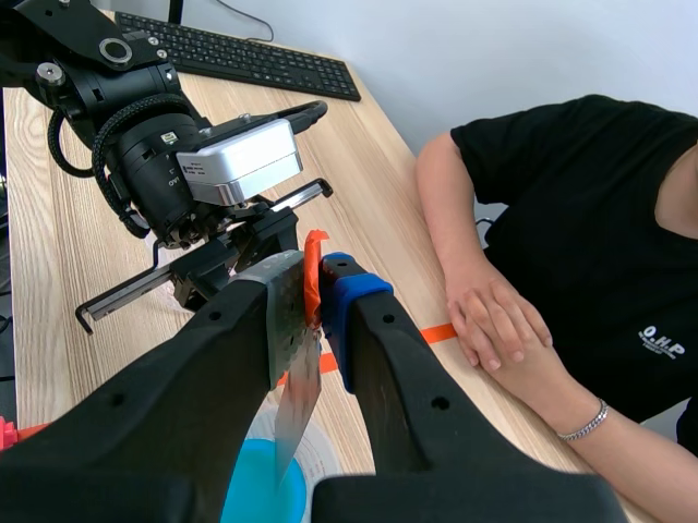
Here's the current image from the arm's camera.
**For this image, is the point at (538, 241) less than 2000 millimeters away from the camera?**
Yes.

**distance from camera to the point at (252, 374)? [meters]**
0.097 meters.

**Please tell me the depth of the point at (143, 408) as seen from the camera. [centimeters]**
6.1 centimeters.

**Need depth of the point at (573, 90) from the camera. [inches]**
30.8 inches.

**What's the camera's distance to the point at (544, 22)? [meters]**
0.738 meters.

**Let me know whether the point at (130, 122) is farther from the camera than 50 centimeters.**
No.

